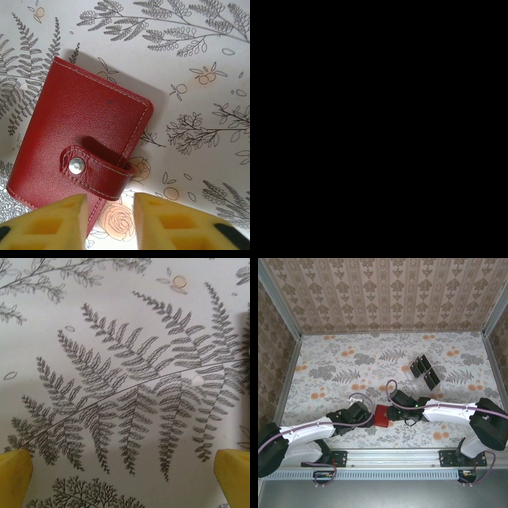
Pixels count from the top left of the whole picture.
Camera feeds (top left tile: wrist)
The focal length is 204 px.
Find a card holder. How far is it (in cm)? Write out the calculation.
Pixel: (86, 130)
Edges: (28, 126), (132, 175)
Size in pixels = √((132 - 28)² + (175 - 126)²) = 115 px
Actual size ≈ 7.5 cm
Depth = focal length × actual size / size in pixels = 204 × 7.5 / 115 = 13.3 cm
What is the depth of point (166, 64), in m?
0.123
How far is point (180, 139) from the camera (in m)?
0.122
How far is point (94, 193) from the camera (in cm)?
12.0
